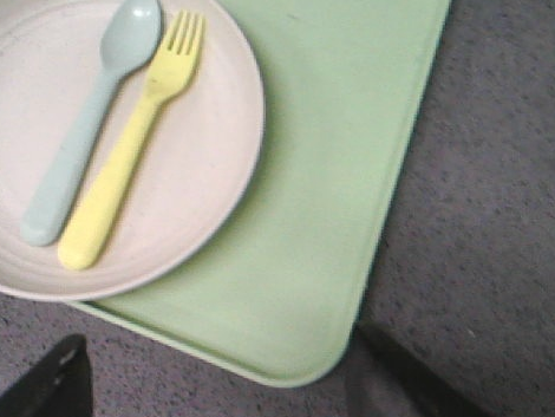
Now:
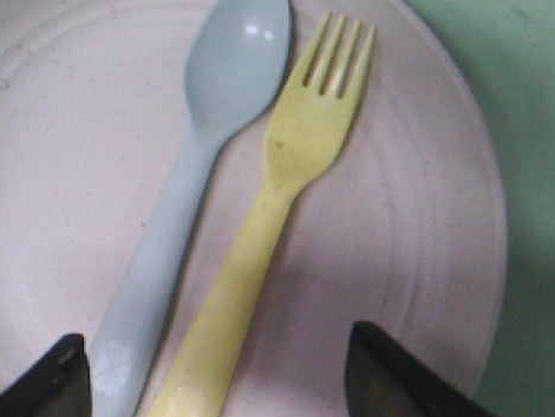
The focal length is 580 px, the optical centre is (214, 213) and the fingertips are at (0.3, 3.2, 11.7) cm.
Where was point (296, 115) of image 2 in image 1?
[163, 65]
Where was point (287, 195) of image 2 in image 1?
[155, 103]
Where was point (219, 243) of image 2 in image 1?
[115, 132]
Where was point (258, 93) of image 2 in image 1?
[141, 53]
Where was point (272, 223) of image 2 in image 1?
[145, 117]
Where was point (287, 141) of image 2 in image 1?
[158, 79]
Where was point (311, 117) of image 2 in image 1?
[171, 66]
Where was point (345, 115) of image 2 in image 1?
[190, 64]
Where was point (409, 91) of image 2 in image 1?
[226, 53]
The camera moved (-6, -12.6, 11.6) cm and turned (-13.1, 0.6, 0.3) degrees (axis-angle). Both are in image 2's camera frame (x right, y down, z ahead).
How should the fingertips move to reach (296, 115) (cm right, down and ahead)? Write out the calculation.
Same point in image 1: (163, 65)
Lens distortion: small
Without the rotation = (163, 65) rotated by (13.1, -0.6, -0.3) degrees = (151, -88)
Disparity in y = -88 - 115 = -203 px
Pixels from centre = -88 - 213 = -301 px
Depth = (focal length * move down - pixels from centre * move ahead) / disparity = (580 * (-12.6) - (-301) * 11.6) / (-203) = (-7308 - (-3491.6)) / (-203) = -3816.4 / (-203) = 18.8 cm
Right of the camera = (x - centre x) * depth / focal length = (296 - 214) * 18.8 / 580 = 2.7 cm
Down from the camera = (y - centre y) * depth / focal length = (115 - 213) * 18.8 / 580 = -3.2 cm
Offset = (right, down, depth) - fingertips = (2.7, -3.2, 18.8) - (0.3, 3.2, 11.7) = (2.4, -6.4, 7.1) cm
Between the fingers? no
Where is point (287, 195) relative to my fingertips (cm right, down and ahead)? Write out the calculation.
Same point in image 1: (155, 103)
Lens distortion: small
Without the rotation = (155, 103) rotated by (13.1, -0.6, -0.3) degrees = (143, -43)
Disparity in y = -43 - 195 = -238 px
Pixels from centre = -43 - 213 = -256 px
Depth = (focal length * move down - pixels from centre * move ahead) / disparity = (580 * (-12.6) - (-256) * 11.6) / (-238) = (-7308 - (-2969.6)) / (-238) = -4338.4 / (-238) = 18.2 cm
Right of the camera = (x - centre x) * depth / focal length = (287 - 214) * 18.2 / 580 = 2.3 cm
Down from the camera = (y - centre y) * depth / focal length = (195 - 213) * 18.2 / 580 = -0.6 cm
Offset = (right, down, depth) - fingertips = (2.3, -0.6, 18.2) - (0.3, 3.2, 11.7) = (2.0, -3.8, 6.5) cm
Between the fingers? no
